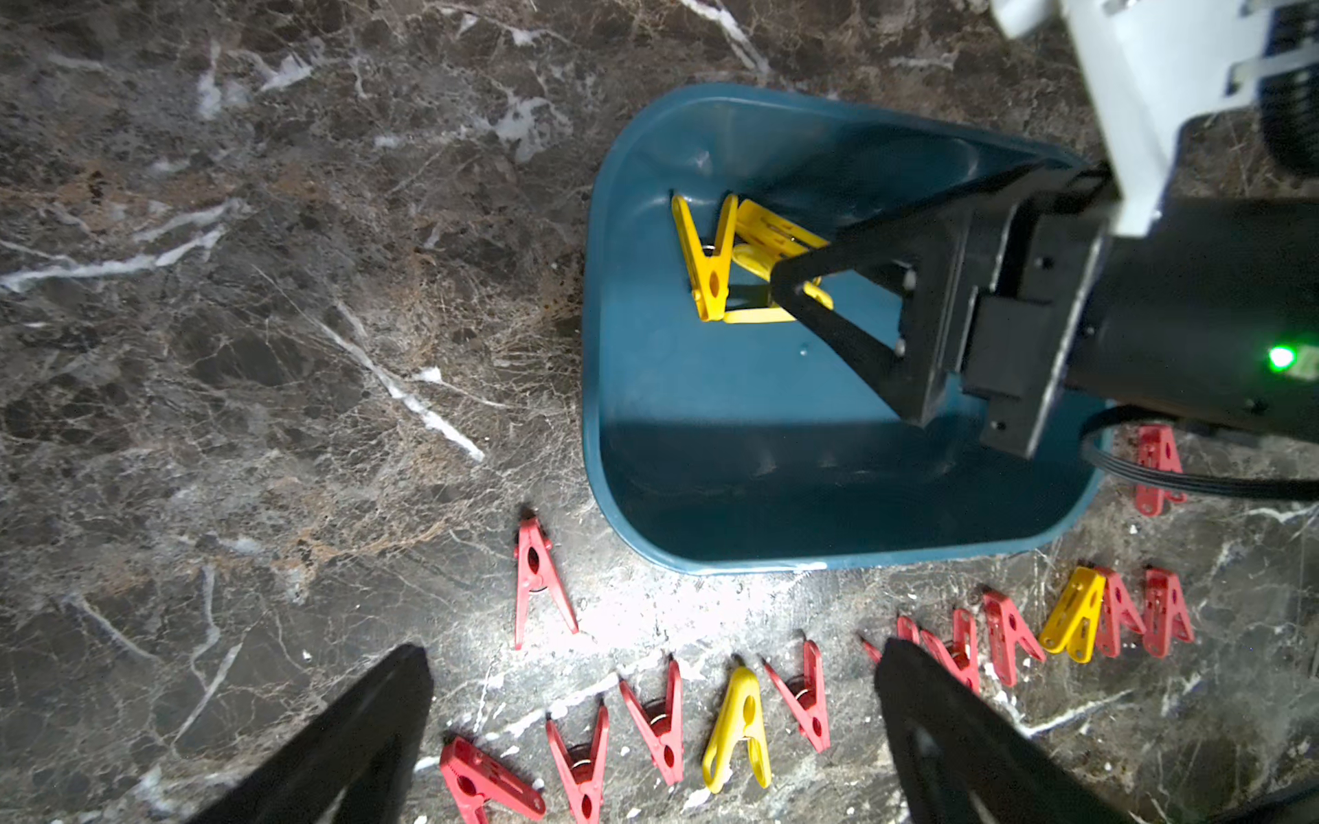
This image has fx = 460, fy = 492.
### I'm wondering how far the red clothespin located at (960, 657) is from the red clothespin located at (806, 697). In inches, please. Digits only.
4.2

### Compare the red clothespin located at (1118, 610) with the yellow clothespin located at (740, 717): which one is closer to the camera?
yellow clothespin

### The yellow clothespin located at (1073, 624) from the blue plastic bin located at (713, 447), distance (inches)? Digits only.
10.6

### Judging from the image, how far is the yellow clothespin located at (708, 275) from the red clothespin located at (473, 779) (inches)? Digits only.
9.5

